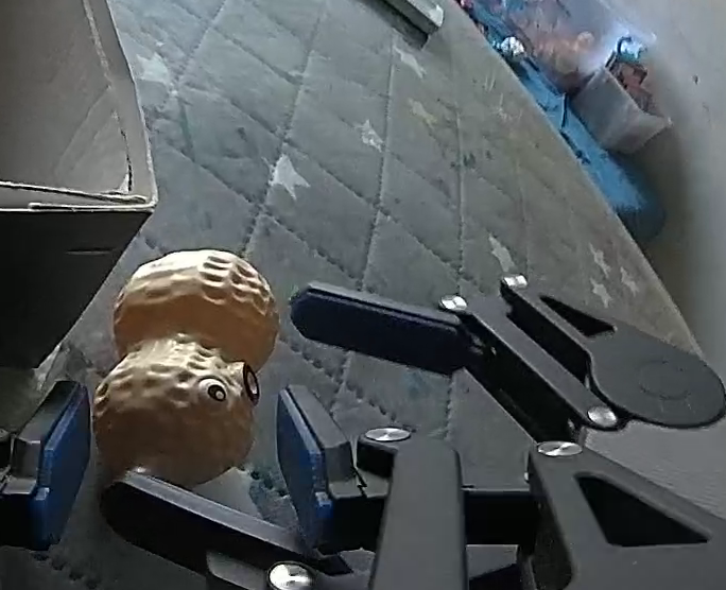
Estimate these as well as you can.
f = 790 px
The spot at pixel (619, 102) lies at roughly 180.3 cm from the camera.
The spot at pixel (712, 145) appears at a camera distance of 190.6 cm.
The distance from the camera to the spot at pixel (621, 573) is 7.4 cm.
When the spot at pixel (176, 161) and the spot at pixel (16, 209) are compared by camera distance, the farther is the spot at pixel (176, 161).
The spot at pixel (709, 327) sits 195.1 cm from the camera.
